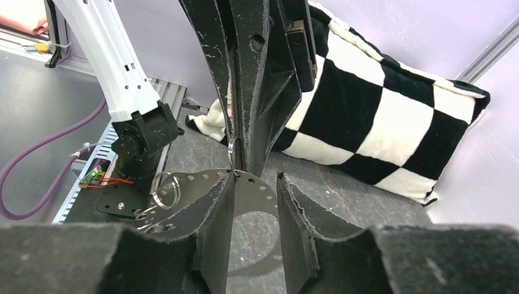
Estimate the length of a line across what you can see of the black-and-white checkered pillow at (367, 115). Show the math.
Actual size ≈ 27.8 cm
Opposite edges: (339, 169), (396, 61)
Size in the image = √((396 − 339)² + (169 − 61)²) = 122 px
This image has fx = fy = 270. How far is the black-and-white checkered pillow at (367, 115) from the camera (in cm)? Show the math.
Distance = focal length × actual size ÷ size in the image = 270 × 27.8 ÷ 122 = 61.5 cm
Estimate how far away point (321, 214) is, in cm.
8.7
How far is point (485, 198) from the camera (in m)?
0.630
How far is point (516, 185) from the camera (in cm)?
58.1
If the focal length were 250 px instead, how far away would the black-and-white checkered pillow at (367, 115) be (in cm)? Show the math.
Distance = focal length × actual size ÷ size in the image = 250 × 27.8 ÷ 122 = 57.0 cm
